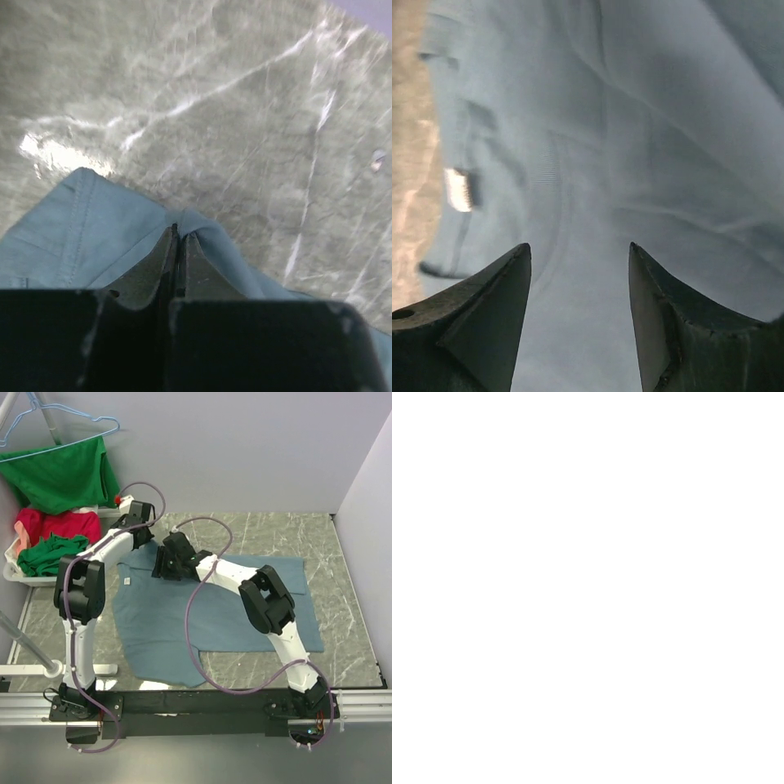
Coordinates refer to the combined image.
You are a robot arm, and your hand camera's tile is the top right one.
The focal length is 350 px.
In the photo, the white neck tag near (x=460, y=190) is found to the left of the gripper.
